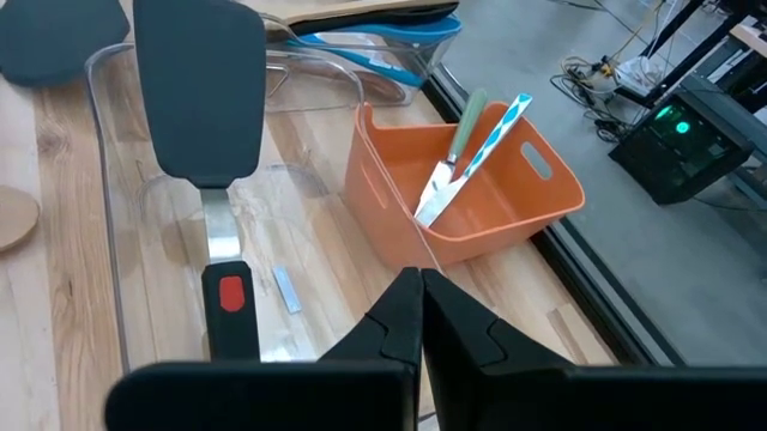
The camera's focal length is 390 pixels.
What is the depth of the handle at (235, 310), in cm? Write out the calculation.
True size ≈ 2.5 cm
Edge pixels: (205, 314), (254, 309)
Size in pixels = sqrt((254 - 205)^2 + (314 - 309)^2) = 49 px
Depth = focal length * true size / size in pixels = 390 * 2.5 / 49 = 19.9 cm
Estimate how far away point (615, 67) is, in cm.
311.7
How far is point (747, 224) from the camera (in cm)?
268.5
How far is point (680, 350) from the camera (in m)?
1.709
